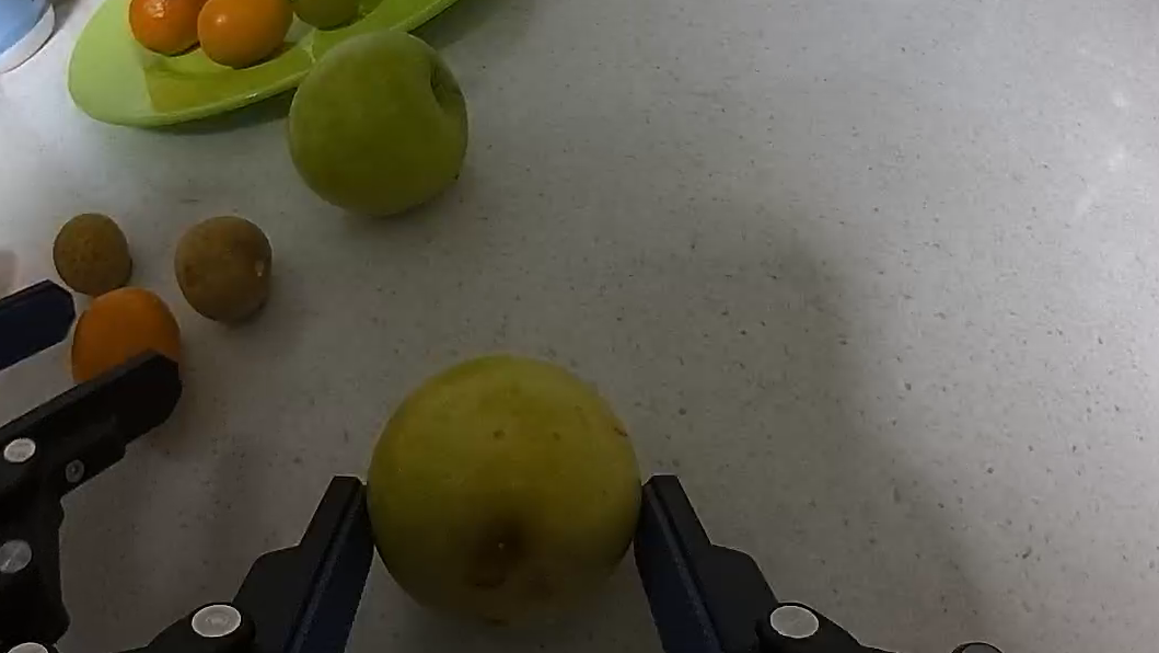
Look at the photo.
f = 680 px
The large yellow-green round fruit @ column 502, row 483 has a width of 0.043 metres.
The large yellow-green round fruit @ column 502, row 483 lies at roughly 0.094 metres from the camera.
